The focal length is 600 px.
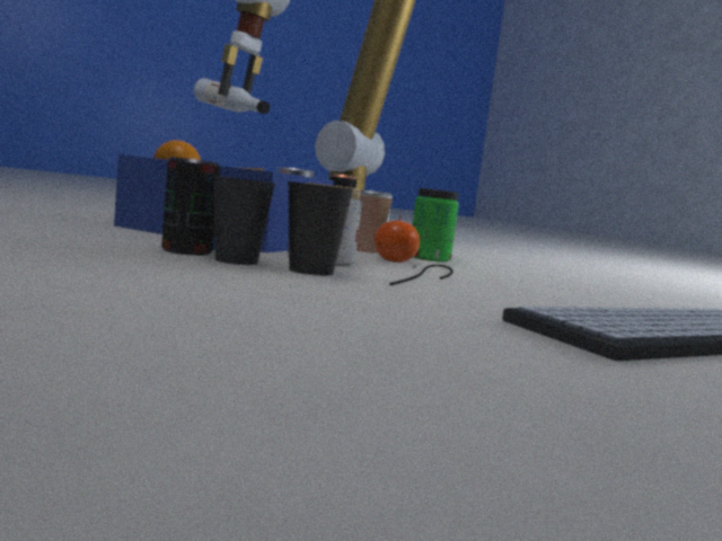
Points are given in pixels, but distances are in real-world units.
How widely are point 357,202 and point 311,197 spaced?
13.8 centimetres

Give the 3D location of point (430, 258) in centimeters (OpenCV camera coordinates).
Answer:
(12.2, -2.1, 105.1)

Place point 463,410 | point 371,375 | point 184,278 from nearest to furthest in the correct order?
point 463,410, point 371,375, point 184,278

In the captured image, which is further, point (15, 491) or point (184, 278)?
point (184, 278)

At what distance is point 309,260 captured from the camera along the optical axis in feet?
2.361

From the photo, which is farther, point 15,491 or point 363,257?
point 363,257

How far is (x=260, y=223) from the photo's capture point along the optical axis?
2.424ft

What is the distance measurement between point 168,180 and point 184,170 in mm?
29

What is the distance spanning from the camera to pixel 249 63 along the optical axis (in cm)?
153.7

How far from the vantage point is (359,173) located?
131.8cm

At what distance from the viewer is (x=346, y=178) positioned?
114.1 centimetres

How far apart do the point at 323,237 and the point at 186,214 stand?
0.183 metres

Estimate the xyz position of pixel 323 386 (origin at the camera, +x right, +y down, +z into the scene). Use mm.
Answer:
(-21, 64, 328)

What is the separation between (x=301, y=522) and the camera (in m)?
0.193

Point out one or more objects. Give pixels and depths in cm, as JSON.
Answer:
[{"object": "keyboard", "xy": [626, 329], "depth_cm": 51.8}, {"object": "bottle", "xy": [230, 102], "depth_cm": 149.5}, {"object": "cup", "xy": [240, 219], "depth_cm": 72.3}]

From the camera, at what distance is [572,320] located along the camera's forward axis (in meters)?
0.533

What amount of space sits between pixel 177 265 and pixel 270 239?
232 mm

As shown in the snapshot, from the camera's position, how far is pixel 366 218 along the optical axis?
1.058 meters
